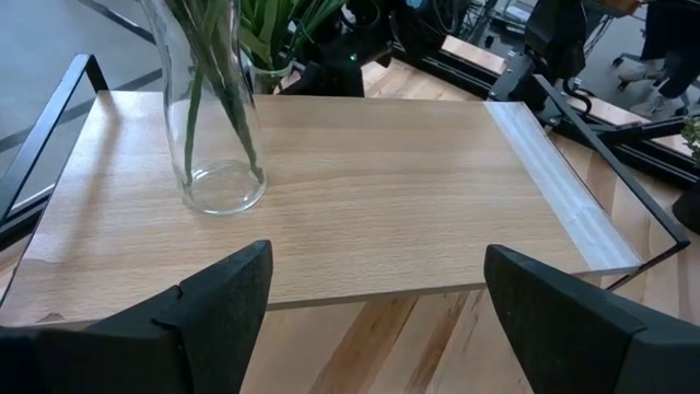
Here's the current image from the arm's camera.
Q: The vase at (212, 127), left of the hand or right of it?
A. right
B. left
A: B. left
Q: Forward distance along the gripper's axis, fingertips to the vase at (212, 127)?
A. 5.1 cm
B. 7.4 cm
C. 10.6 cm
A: C. 10.6 cm
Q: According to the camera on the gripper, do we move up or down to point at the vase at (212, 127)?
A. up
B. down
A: A. up
